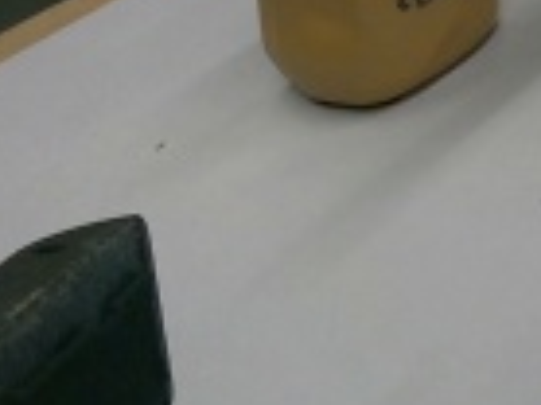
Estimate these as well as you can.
### From the camera, how far is the spot at pixel column 468, row 169? Measure in m. Format: JSON
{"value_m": 0.244}

### What's the z-distance of the spot at pixel column 383, row 72 from the camera? Measure in m. Format: JSON
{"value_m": 0.276}

### Judging from the image, how far is the spot at pixel column 468, row 169 from the spot at pixel column 313, row 44? Measure in m. Format: JSON
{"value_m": 0.070}

### What's the 3D distance the spot at pixel column 17, row 138 to the spot at pixel column 157, row 79? Measure in m. Format: JSON
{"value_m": 0.057}

### Based on this photo, what's the distance between the spot at pixel column 95, row 72 and the spot at pixel column 383, row 72? Measure in m. Format: JSON
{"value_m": 0.156}

### Where along the depth axis is the spot at pixel column 13, row 297, counting from the camera? Measure in m. Format: JSON
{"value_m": 0.086}

